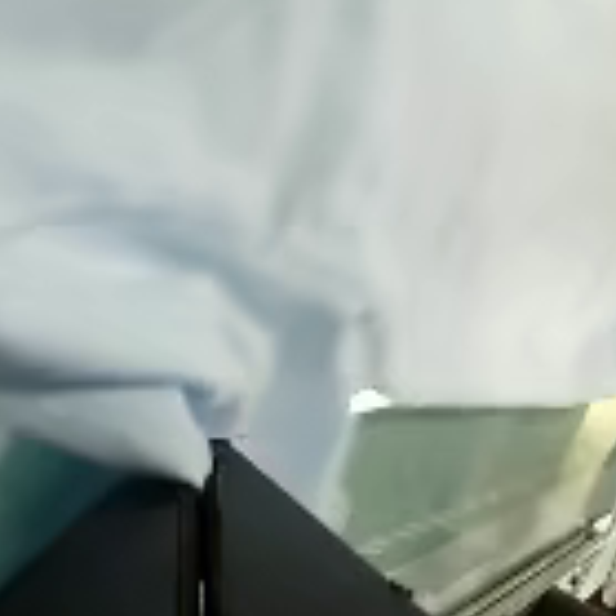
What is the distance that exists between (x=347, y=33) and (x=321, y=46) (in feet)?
0.034

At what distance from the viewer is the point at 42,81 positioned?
0.178 m

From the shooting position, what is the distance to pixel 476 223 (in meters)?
0.364

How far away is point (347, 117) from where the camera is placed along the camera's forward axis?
262 mm

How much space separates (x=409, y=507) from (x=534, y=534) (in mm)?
225

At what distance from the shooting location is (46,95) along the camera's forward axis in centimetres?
17.9

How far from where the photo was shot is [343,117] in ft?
0.854

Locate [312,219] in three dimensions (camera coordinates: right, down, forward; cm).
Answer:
(0.1, -2.2, 26.7)

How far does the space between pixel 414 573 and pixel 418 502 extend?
51 millimetres

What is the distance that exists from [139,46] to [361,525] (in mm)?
242

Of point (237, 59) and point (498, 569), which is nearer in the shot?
point (237, 59)

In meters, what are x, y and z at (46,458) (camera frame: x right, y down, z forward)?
(-0.054, 0.031, 0.216)

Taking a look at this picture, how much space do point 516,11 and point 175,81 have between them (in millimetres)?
146

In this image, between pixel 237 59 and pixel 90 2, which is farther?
pixel 237 59

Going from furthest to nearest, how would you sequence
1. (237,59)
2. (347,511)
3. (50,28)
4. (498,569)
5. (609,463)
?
(609,463), (498,569), (347,511), (237,59), (50,28)

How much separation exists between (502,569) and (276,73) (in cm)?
44.0

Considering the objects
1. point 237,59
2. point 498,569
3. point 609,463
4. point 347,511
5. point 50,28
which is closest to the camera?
point 50,28

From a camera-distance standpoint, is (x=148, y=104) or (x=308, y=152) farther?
(x=308, y=152)

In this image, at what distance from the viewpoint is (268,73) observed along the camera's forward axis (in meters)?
0.230

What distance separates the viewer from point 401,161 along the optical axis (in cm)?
29.7

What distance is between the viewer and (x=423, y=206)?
1.061 feet

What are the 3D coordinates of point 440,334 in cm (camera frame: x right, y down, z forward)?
(4.6, 0.9, 37.5)

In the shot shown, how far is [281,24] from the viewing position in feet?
0.745
